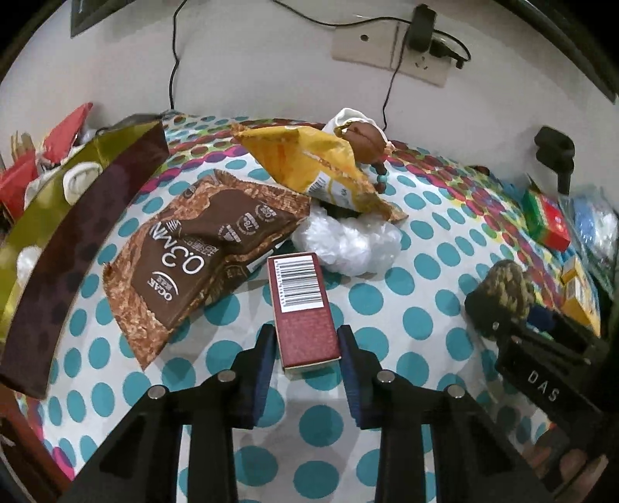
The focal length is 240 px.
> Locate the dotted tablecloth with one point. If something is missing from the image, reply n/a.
[406, 294]
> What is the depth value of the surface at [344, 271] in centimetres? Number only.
14.7
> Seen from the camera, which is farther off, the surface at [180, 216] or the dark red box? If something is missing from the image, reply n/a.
surface at [180, 216]
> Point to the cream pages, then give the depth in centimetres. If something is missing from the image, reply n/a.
n/a
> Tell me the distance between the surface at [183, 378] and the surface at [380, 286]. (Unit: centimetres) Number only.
14.0
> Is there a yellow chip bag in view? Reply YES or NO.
YES
